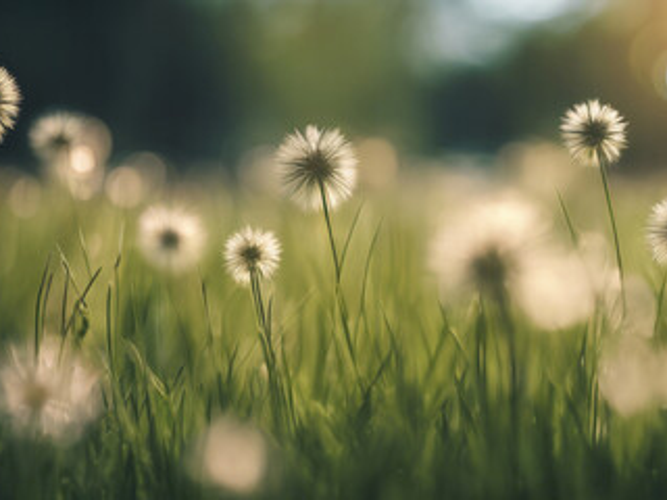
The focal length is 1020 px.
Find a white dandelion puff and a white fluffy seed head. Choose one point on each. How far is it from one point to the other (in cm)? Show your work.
White dandelion puff: at (486, 246), depth ≈ 32.5 cm
White fluffy seed head: at (46, 394), depth ≈ 32.9 cm
Offset across the image ≈ 14.9 cm
Depth offset = 32.9 - 32.5 = 0.4 cm
Total distance = sqrt(offset across the image^2 + depth offset^2) = sqrt(14.9^2 + 0.4^2) = 14.9 cm
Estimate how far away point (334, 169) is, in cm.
43.6
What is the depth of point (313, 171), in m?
0.436
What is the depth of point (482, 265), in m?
0.322
